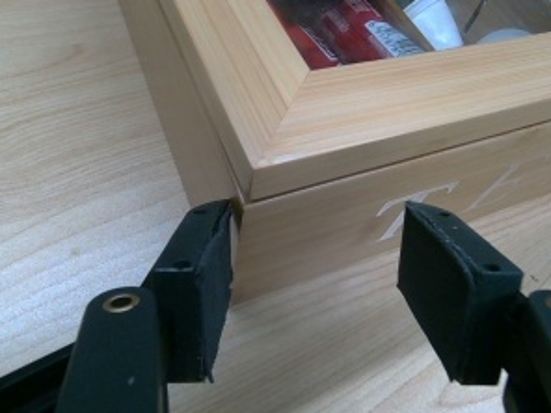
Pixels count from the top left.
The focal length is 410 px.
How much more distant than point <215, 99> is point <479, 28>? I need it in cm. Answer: 10.6 centimetres
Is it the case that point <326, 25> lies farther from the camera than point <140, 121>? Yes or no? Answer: no
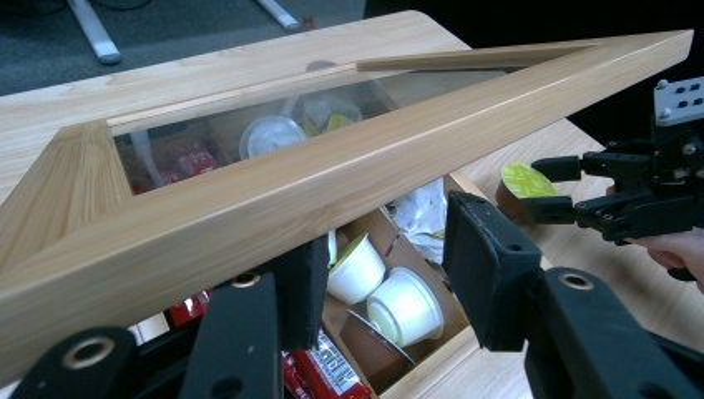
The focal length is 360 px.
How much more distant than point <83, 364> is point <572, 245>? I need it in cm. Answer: 30.2 centimetres
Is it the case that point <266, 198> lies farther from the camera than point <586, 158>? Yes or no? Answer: no
